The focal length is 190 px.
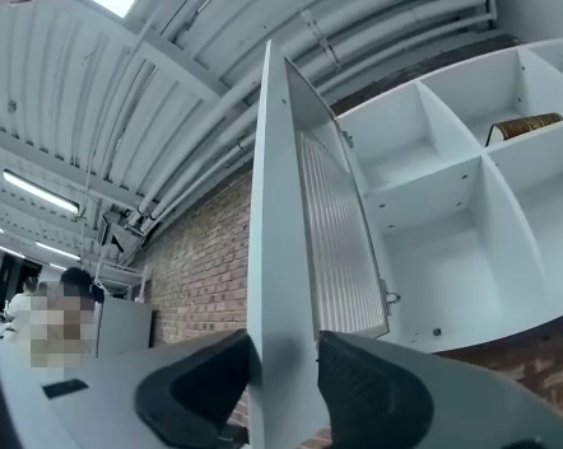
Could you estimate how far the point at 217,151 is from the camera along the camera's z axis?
1.391 metres

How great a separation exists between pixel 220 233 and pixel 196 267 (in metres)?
0.354

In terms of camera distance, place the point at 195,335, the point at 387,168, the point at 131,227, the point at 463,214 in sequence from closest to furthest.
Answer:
the point at 463,214 < the point at 387,168 < the point at 195,335 < the point at 131,227

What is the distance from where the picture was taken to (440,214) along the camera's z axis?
44.4 centimetres

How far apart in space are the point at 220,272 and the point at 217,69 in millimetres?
1441

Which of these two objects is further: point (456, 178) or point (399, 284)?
point (399, 284)

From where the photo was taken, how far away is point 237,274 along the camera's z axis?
105.7cm

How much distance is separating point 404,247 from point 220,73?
159.6 centimetres

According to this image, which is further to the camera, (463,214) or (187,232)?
(187,232)

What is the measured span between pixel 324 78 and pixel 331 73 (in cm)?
5.3

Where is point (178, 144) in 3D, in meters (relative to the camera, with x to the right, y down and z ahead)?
(-0.995, -0.794, 1.708)

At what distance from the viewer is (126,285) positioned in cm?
237.5

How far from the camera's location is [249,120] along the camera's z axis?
1.169 metres

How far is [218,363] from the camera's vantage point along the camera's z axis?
6.6 cm

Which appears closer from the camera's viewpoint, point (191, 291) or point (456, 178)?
point (456, 178)

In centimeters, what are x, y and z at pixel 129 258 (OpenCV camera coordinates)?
(-307.2, 63.8, 327.4)

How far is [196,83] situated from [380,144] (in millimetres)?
1218

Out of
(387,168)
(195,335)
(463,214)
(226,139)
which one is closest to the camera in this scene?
(463,214)

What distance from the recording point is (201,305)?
1.172m

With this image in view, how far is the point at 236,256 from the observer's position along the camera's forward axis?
3.690 feet

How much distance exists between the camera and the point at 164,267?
1.877 m

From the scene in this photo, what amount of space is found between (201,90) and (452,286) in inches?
64.59

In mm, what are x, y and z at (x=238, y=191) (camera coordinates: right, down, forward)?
(-314, -246, 1403)
